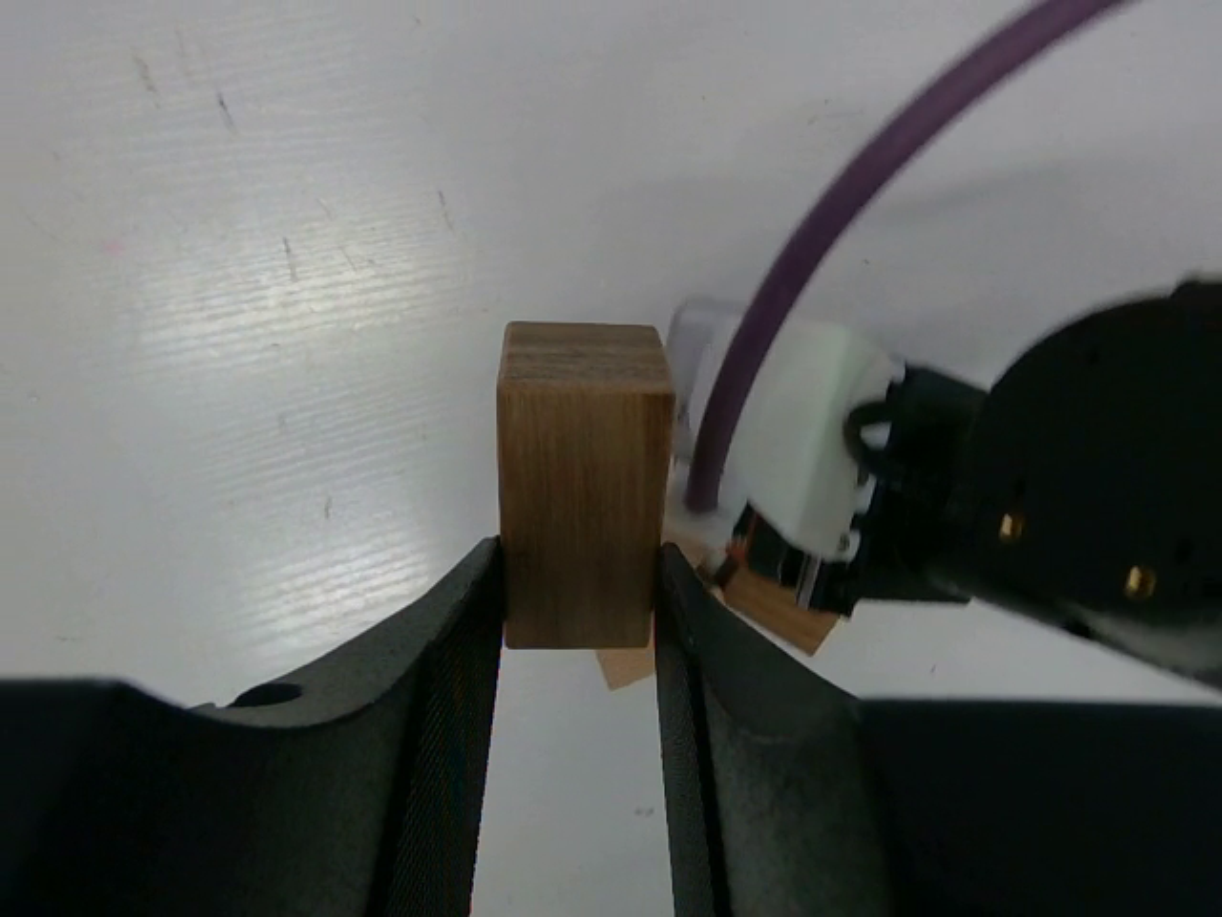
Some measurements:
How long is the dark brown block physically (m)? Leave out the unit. 0.063
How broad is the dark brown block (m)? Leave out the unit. 0.029
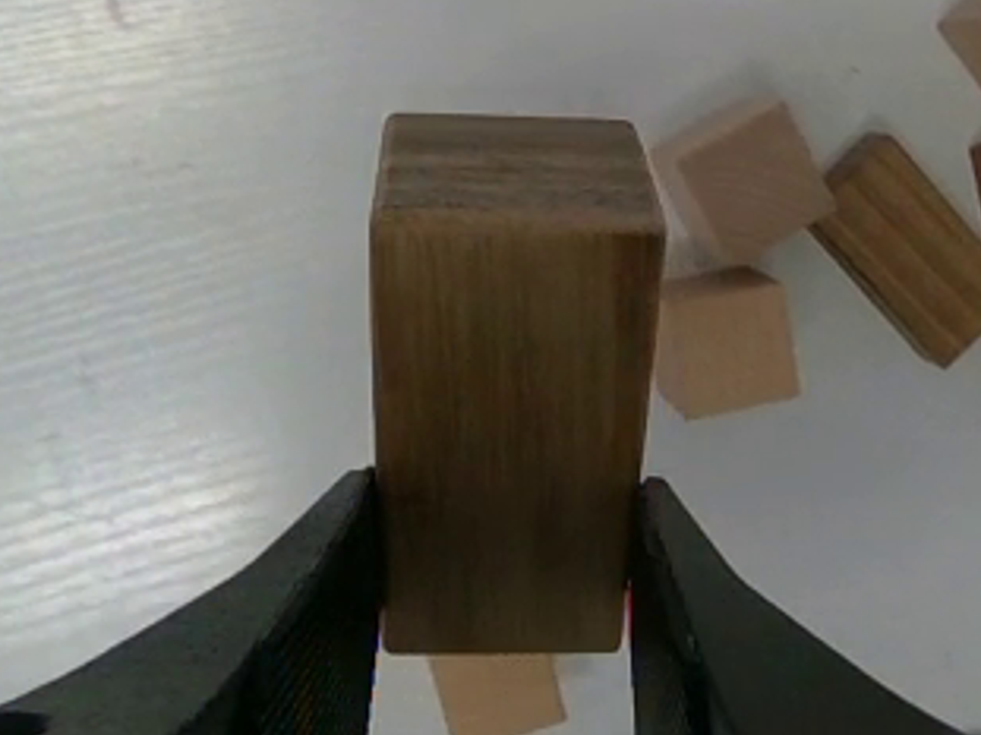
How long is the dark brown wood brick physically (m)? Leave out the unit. 0.064
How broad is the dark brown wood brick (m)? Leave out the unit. 0.029
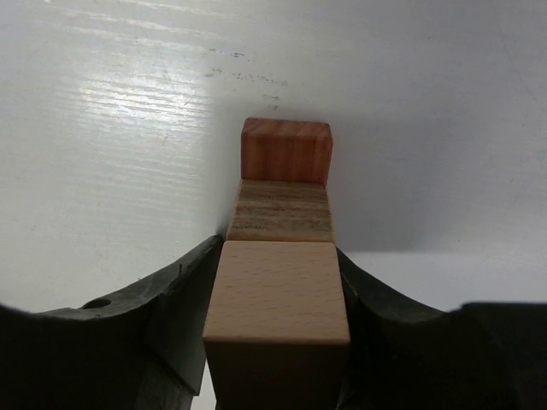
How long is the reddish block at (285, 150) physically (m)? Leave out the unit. 0.029
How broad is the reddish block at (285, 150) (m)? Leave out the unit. 0.020
